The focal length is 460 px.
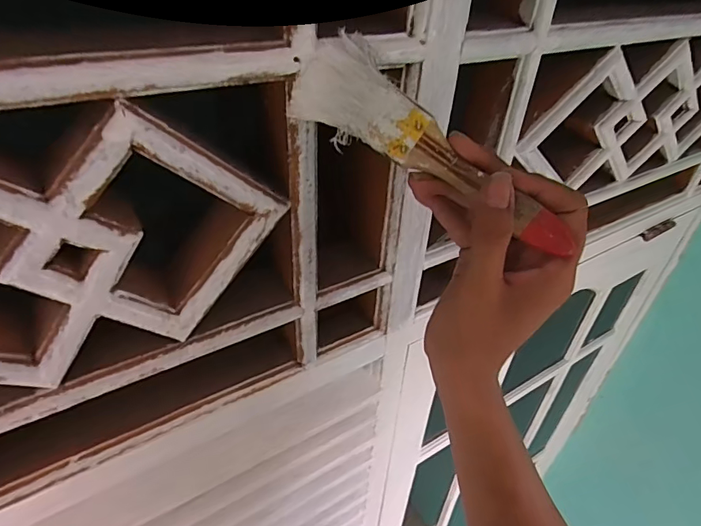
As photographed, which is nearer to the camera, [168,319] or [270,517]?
[168,319]

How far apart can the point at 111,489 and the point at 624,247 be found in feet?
2.35

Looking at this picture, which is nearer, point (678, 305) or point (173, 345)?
point (173, 345)

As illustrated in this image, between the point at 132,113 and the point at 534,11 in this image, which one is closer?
the point at 132,113

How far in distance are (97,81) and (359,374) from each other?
1.115 ft

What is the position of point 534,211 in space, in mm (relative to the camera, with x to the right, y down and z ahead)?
(97, -27, 234)

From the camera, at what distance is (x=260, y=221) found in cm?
28.7

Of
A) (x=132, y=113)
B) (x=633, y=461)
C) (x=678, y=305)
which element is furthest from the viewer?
(x=633, y=461)

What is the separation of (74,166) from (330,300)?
195 millimetres

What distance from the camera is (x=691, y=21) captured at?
1.364ft

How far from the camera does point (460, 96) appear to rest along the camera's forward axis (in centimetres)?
39.6

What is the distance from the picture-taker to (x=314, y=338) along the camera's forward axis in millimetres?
379

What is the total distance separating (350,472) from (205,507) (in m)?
0.19

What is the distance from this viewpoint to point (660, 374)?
1027 mm

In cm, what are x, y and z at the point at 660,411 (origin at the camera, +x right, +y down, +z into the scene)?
(75.3, 36.0, 105.6)

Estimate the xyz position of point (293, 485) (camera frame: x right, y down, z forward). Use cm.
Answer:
(-6.1, 24.3, 50.6)

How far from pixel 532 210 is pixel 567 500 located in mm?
1405

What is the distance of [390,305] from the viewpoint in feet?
1.34

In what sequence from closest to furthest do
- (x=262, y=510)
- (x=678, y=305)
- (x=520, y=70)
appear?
(x=520, y=70), (x=262, y=510), (x=678, y=305)

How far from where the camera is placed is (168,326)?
29.4cm

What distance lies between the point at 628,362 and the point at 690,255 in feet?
1.21

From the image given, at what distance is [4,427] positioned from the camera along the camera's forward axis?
277 millimetres

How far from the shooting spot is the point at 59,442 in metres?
0.36
